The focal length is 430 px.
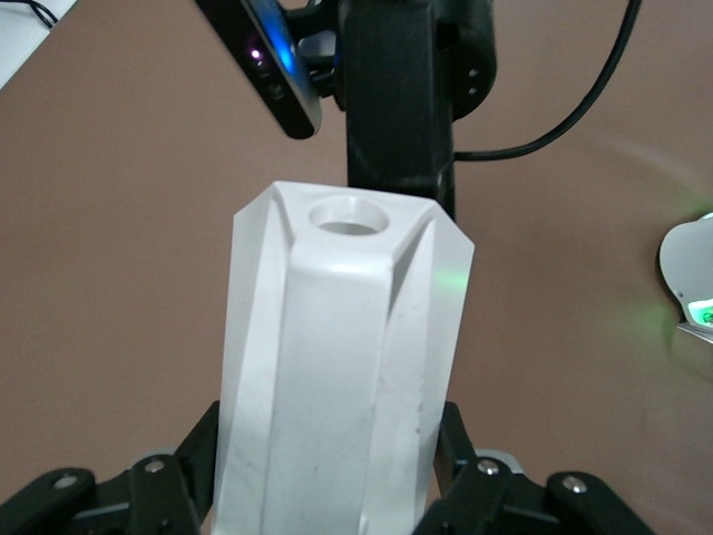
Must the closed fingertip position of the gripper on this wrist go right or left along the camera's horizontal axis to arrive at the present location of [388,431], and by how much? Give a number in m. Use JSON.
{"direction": "right", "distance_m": 0.019}

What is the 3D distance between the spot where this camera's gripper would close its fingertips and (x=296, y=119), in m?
0.141

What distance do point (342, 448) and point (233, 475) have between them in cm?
4.1

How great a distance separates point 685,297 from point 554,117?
0.318 meters

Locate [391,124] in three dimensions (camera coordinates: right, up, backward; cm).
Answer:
(1.2, 5.6, -16.4)

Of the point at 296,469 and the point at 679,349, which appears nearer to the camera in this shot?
the point at 296,469

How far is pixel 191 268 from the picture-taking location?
1.762 feet

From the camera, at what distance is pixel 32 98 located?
0.566 metres

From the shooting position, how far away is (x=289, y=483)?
121 mm

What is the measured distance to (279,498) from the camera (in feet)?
0.399

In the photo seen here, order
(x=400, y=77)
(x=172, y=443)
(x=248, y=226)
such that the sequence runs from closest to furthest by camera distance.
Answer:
(x=248, y=226), (x=400, y=77), (x=172, y=443)

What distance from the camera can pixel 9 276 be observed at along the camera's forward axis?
0.505 metres

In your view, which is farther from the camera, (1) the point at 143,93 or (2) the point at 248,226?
(1) the point at 143,93

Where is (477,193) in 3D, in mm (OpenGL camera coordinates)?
(168, 113, -618)

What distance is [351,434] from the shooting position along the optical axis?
11.9cm

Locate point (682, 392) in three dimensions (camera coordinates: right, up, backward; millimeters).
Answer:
(439, -164, -583)

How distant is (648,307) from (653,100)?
1.158ft

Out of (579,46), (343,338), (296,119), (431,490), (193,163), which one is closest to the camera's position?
(343,338)

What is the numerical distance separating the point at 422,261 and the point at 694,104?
84.1cm

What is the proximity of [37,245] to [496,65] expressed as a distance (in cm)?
56.4

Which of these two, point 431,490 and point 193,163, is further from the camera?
point 193,163

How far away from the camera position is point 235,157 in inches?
22.95

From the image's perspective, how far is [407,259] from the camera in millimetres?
127

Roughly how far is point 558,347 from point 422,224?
1.704 ft

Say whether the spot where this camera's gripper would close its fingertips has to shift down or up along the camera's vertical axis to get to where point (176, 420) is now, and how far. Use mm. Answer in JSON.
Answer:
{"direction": "down", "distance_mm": 107}

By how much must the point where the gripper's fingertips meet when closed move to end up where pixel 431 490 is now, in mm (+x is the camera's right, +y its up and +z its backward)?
(63, -98, -151)

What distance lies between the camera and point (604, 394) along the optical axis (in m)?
0.567
